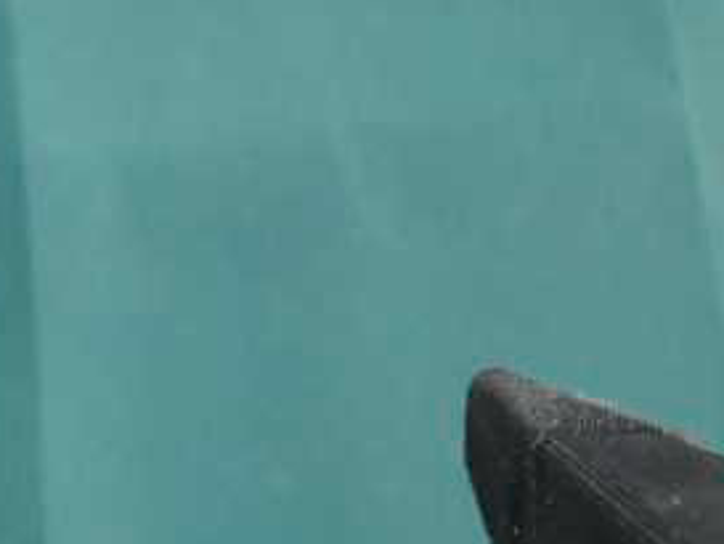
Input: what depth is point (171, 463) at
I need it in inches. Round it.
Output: 12 in from the camera.
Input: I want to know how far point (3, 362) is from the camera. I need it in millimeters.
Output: Roughly 309 mm from the viewpoint.
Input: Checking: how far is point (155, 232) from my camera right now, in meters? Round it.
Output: 0.32 m, roughly.
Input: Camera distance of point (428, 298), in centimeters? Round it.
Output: Point (428, 298) sits about 32 cm away.
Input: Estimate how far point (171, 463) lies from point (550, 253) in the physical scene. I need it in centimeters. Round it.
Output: About 8 cm.
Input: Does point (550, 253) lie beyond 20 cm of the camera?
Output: yes
